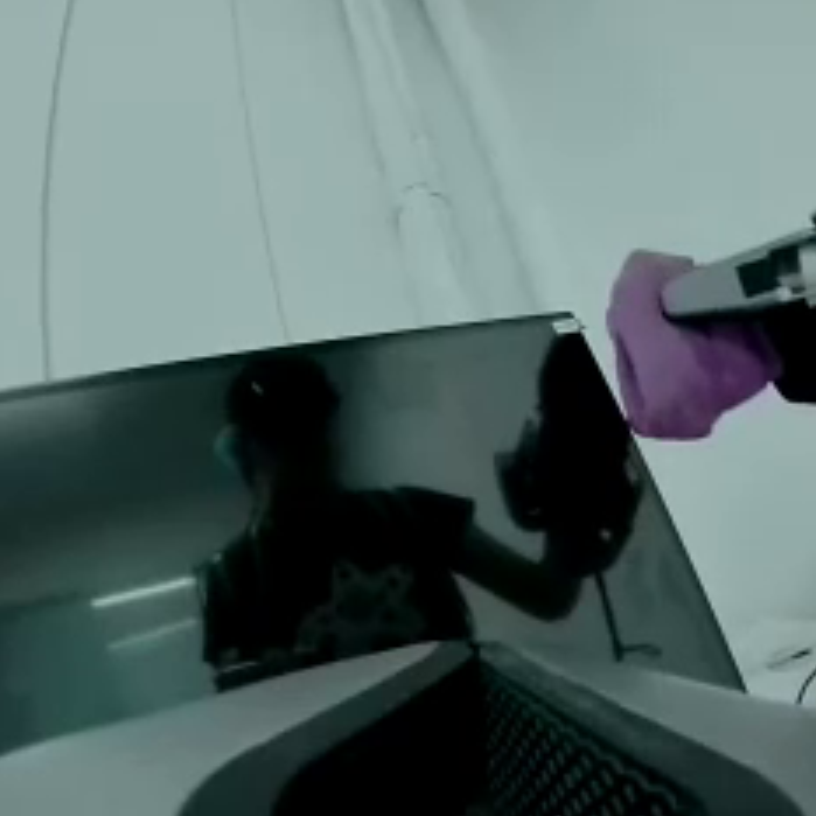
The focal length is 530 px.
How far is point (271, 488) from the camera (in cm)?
25.4
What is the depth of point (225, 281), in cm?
68.9
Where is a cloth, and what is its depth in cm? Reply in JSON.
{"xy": [684, 379], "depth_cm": 30.7}
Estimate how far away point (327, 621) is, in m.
0.236
